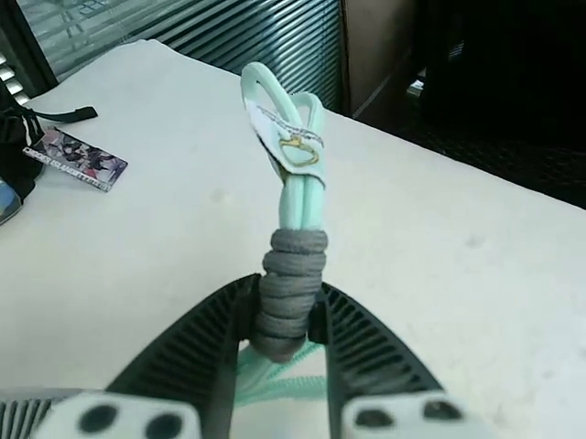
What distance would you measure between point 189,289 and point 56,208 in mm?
192

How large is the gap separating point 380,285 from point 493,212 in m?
0.15

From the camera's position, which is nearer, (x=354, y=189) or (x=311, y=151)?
(x=311, y=151)

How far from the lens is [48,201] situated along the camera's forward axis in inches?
18.32

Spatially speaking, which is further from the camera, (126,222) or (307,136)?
(126,222)

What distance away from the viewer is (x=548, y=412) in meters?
0.32

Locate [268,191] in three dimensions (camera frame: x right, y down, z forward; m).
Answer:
(-0.037, -0.032, 0.469)

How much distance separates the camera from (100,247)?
1.400 feet

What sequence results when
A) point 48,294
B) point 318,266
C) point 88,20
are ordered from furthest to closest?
point 88,20 → point 48,294 → point 318,266

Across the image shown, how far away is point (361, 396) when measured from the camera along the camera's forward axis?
83 millimetres

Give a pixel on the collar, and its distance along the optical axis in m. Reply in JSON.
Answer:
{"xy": [292, 274], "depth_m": 0.129}

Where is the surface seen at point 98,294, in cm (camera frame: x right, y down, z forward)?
(-19.2, 7.1, 39.3)

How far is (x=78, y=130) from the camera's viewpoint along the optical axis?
543 millimetres

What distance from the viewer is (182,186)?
1.570 feet

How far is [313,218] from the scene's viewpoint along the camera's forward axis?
0.14 meters

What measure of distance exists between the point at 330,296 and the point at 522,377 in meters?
0.29

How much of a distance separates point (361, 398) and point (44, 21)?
30.39 inches

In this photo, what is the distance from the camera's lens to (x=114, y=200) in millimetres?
466
